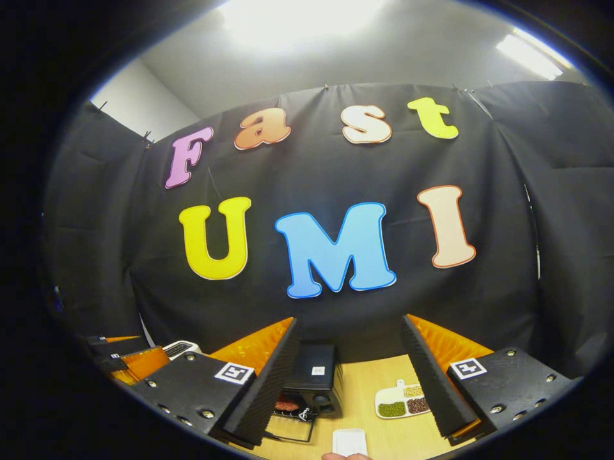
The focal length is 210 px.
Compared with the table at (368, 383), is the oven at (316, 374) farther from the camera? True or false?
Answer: False
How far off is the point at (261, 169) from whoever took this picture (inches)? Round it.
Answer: The point at (261, 169) sits about 27 in away.
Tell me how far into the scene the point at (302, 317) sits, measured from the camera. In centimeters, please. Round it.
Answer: It's about 61 cm away.
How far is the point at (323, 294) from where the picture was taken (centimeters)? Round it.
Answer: Depth: 61 cm.
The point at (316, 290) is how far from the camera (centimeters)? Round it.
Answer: Looks like 61 cm.
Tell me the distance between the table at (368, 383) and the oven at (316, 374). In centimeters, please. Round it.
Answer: It comes to 24 cm.
